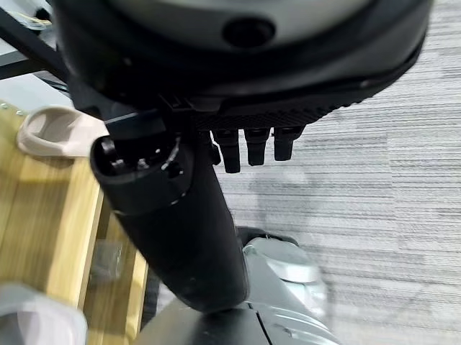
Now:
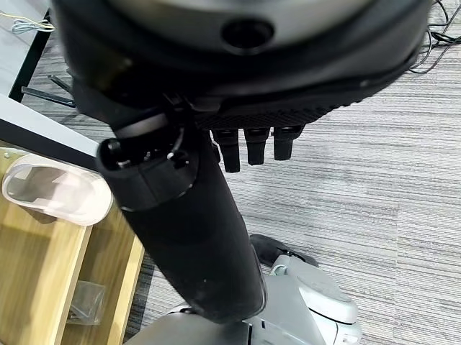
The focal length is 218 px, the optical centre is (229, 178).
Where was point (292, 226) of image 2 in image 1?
[294, 168]
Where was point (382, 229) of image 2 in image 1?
[377, 157]
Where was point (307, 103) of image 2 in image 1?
on the gripper
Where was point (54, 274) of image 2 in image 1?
[76, 211]
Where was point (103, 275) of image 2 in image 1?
[119, 232]
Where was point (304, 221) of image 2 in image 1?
[305, 162]
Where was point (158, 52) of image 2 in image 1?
on the gripper
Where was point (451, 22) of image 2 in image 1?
out of view
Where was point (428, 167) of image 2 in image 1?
[411, 97]
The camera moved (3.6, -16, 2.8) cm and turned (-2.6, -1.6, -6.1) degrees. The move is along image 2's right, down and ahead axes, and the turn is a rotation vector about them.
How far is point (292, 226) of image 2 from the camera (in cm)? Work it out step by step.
In image 1: (294, 168)
Lens distortion: small
Corrected for the turn = (294, 168) rotated by (2.6, 1.6, 6.1) degrees = (302, 165)
Shift in y = 165 - 226 = -61 px
Pixels from centre = 165 - 178 = -13 px
Depth = (focal length × move down - pixels from centre × move ahead) / shift = (218 × (-16) - (-13) × 2.8) / (-61) = (-3488 - (-36.4)) / (-61) = -3451.6 / (-61) = 56.6 cm
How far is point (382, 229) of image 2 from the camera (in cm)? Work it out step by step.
In image 1: (377, 157)
Lens distortion: small
Corrected for the turn = (377, 157) rotated by (2.6, 1.6, 6.1) degrees = (389, 163)
Shift in y = 163 - 229 = -66 px
Pixels from centre = 163 - 178 = -15 px
Depth = (focal length × move down - pixels from centre × move ahead) / shift = (218 × (-16) - (-15) × 2.8) / (-66) = (-3488 - (-42)) / (-66) = -3446 / (-66) = 52.2 cm
